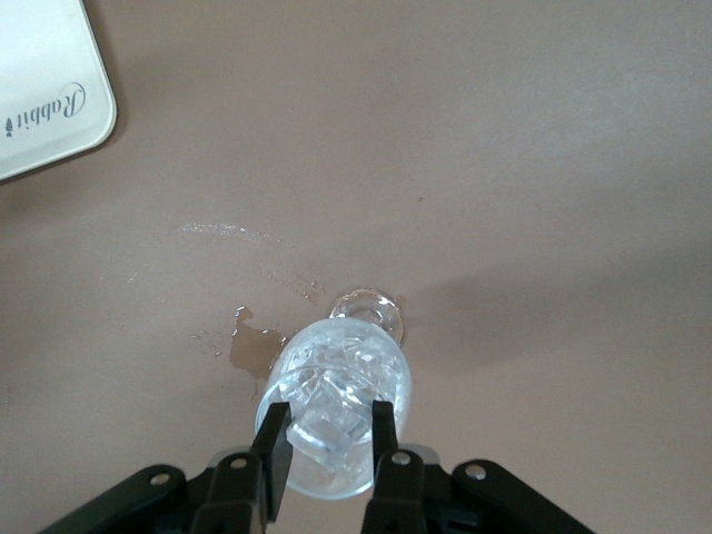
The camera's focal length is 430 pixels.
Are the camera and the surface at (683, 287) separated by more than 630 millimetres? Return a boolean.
false
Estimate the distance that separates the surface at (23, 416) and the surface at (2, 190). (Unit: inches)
9.0 inches
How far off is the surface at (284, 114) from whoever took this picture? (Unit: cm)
37.4 centimetres
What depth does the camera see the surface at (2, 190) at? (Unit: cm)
41.1 centimetres
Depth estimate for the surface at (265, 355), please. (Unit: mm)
399 millimetres
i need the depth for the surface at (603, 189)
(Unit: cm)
35.2 centimetres
